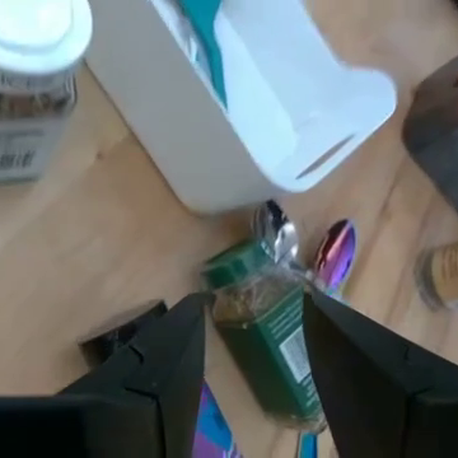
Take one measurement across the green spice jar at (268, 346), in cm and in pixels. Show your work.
Physical size: about 10.7 cm
Edges: (242, 242), (288, 425)
Apparent size = sqrt((288 - 242)^2 + (425 - 242)^2) = 189 px
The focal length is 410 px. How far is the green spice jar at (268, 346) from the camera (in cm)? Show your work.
Depth = focal length * physical size / apparent size = 410 * 10.7 / 189 = 23.2 cm
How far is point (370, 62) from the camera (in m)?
0.402
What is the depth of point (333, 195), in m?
0.329
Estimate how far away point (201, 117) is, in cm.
19.0
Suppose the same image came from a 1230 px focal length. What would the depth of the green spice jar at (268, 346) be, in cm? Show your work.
Depth = focal length * physical size / apparent size = 1230 * 10.7 / 189 = 69.6 cm
